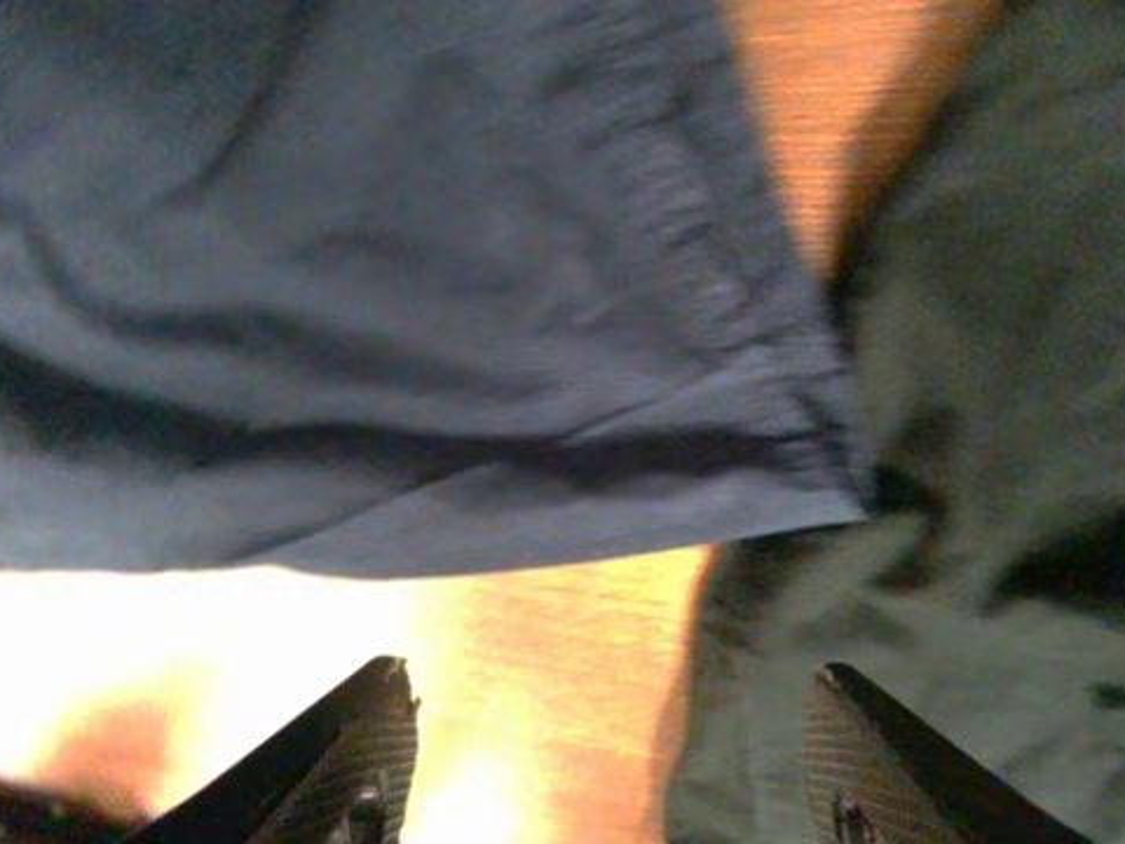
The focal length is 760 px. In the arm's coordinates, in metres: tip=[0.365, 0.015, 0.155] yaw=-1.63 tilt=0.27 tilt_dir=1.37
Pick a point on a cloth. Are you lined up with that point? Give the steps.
Cloth: at (1091, 594)
Going straight down, the gripper lands at: (743, 347)
Error right in the picture ≈ 0.103 m
Error up in the picture ≈ -0.058 m
Picture right, in the arm's axes = (cos(yaw), sin(yaw)) = (cos(-1.63), sin(-1.63)) = (-0.059, -0.998)
Picture up, in the arm's axes = (-sin(yaw), cos(yaw)) = (0.998, -0.059)
Move = error right × picture right + error up × picture up = 0.103 × (-0.059, -0.998) + (-0.058) × (0.998, -0.059) = (-0.064, -0.099) m
Goal = tip + move = (0.365, 0.015) + (-0.064, -0.099) = (0.301, -0.084) m
Length of the move = √((-0.064)² + (-0.099)²) = 0.118 m
Lined up (within 0.02 m)? 0.118 ≥ 0.02, so no
